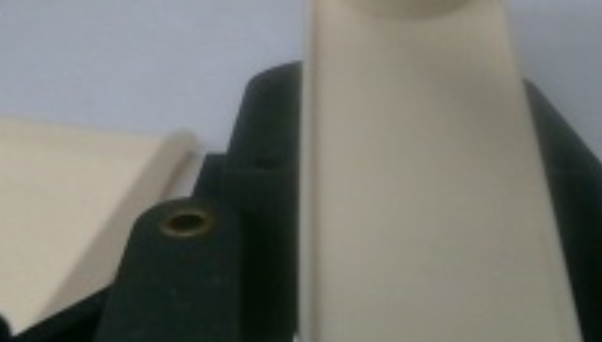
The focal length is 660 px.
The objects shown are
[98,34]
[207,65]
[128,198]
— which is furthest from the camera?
[98,34]

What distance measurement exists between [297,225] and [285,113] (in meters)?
0.02

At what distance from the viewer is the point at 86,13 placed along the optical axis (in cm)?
34.1

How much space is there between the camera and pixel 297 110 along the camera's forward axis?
9.3cm

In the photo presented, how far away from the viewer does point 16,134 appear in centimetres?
29.1

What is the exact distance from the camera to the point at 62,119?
0.941 ft

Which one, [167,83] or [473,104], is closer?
[473,104]

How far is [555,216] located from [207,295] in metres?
0.04

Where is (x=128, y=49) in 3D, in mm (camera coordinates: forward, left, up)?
(302, 79, 56)

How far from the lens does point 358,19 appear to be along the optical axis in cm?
9.6

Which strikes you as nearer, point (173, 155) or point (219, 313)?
point (219, 313)

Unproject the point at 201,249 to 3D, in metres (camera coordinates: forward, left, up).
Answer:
(0.069, 0.010, -0.008)

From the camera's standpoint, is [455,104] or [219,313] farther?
[455,104]

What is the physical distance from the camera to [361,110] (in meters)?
0.09

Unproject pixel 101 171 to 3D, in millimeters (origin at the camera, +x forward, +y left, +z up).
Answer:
(252, 75, 1)

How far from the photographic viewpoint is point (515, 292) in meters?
0.07

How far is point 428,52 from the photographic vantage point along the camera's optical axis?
0.299 feet

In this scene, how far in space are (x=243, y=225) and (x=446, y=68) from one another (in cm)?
3.5

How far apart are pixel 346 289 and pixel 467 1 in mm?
49

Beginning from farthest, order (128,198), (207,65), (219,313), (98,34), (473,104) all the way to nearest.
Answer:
(98,34) → (207,65) → (128,198) → (473,104) → (219,313)

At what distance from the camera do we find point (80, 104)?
288mm

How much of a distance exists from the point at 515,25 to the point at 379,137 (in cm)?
15.2

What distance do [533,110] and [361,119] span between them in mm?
25
